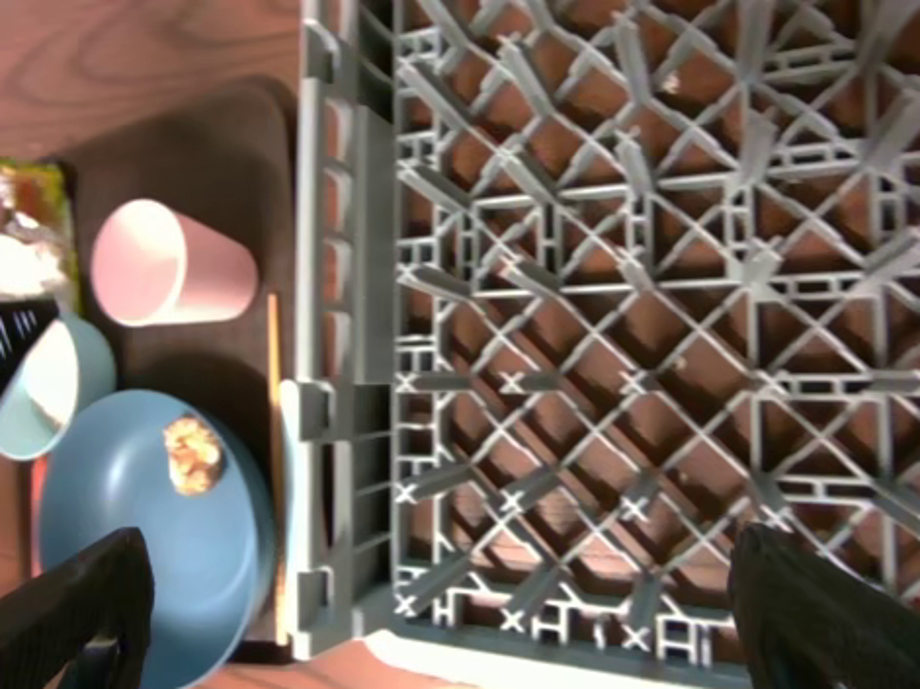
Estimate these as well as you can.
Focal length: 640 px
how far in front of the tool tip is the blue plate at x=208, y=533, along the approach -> Still 11.3 in.
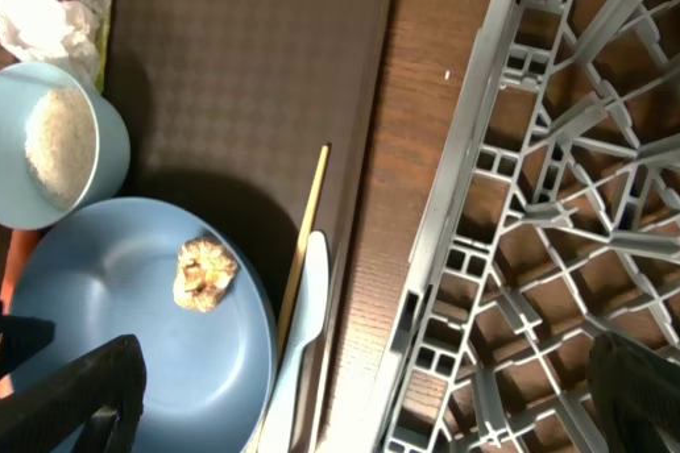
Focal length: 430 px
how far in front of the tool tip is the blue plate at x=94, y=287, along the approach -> Still 7.9 in.
